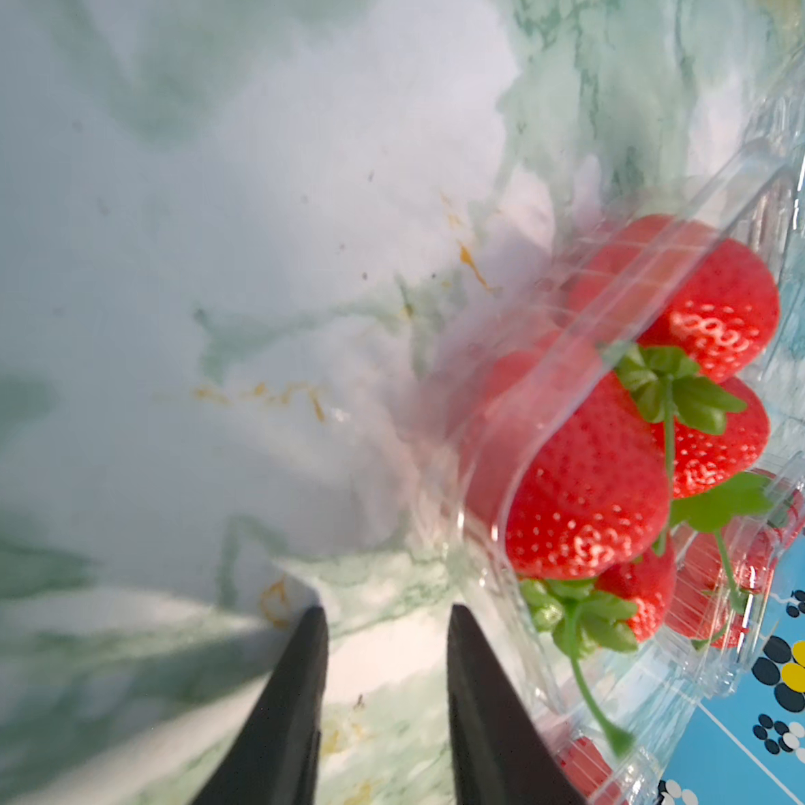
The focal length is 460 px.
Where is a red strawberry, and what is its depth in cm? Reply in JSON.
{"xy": [720, 317], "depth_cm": 10.6}
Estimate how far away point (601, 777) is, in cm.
21.7
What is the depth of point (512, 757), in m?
0.06
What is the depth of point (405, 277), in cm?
8.4
